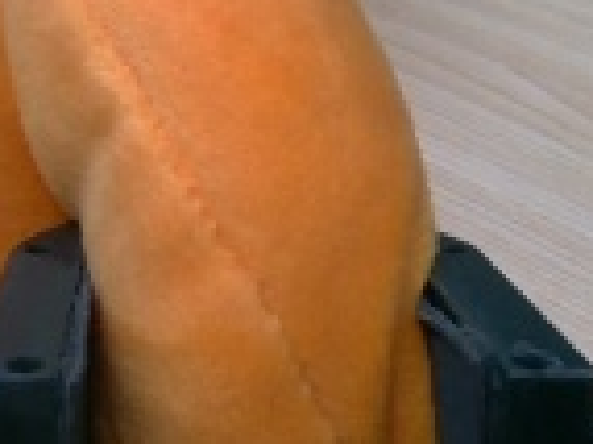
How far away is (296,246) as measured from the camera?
0.250ft

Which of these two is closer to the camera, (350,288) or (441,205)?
(350,288)

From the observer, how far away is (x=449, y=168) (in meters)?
0.26

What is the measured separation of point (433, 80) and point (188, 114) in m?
0.22

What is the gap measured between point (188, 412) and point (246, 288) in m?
0.01

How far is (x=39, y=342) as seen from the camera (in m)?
0.07

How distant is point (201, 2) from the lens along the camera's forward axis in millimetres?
79

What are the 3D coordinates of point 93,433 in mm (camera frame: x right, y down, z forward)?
(-18, 19, 79)

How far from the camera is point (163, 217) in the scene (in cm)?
7.4

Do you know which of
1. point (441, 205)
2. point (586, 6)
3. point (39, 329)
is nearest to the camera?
point (39, 329)

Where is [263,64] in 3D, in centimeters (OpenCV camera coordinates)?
(-0.3, -1.4, 7.9)

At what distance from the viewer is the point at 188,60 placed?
7.7cm

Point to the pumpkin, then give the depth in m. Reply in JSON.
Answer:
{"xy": [180, 64], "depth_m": 0.077}

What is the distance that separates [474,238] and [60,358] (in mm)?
186

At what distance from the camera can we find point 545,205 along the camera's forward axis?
0.25 meters

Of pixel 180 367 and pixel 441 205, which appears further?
pixel 441 205

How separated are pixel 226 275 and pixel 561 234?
0.613 feet

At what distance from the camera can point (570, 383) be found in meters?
0.07
